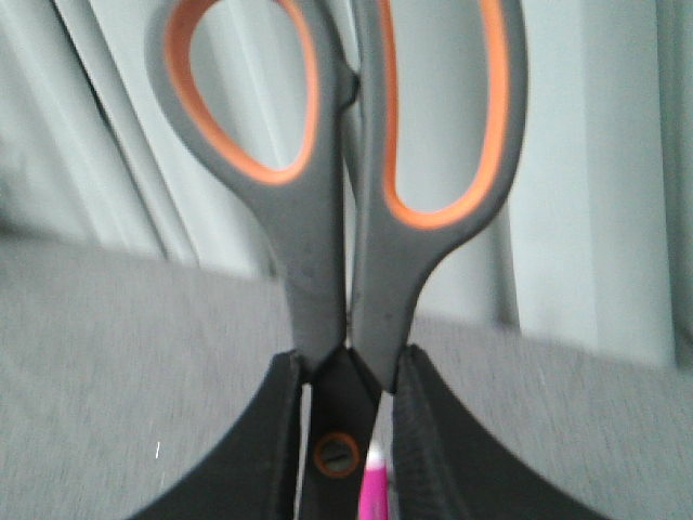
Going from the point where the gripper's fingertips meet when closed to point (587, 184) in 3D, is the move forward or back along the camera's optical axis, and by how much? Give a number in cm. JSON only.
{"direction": "forward", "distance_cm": 28.0}

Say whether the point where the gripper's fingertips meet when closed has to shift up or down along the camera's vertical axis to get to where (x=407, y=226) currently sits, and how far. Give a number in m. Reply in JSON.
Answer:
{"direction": "up", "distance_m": 0.037}

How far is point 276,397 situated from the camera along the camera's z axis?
91 mm

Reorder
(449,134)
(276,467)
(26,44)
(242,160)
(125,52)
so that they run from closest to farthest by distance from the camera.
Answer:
(276,467), (242,160), (449,134), (125,52), (26,44)

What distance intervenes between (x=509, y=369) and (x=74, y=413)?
1.381 ft

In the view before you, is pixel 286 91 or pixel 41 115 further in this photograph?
pixel 41 115

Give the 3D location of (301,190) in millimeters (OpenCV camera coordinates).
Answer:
(-11, -13, 117)

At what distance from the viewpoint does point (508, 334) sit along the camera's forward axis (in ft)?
1.66

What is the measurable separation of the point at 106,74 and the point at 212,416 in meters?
0.39

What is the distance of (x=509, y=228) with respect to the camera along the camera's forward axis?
1.590 feet

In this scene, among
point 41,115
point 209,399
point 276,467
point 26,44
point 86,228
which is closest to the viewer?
point 276,467

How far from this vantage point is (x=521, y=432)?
1.363 feet

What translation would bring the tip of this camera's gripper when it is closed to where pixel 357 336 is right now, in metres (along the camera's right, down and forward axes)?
(0.001, -0.012, 0.003)

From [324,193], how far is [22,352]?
2.151 ft

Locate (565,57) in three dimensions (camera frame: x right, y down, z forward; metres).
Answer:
(0.145, -0.129, 0.362)

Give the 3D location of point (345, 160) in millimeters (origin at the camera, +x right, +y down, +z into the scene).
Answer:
(-1, -20, 123)

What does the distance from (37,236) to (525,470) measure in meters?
1.00

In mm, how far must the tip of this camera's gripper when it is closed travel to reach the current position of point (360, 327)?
14

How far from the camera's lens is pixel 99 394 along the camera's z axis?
21.45 inches

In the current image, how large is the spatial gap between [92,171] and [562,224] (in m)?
0.59

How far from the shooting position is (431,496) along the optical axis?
67 mm

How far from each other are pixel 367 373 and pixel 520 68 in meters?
0.07

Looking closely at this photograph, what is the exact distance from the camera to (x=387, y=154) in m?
0.12

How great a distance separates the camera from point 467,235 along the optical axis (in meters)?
0.12

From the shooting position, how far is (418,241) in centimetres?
11.9

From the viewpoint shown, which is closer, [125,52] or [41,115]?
[125,52]
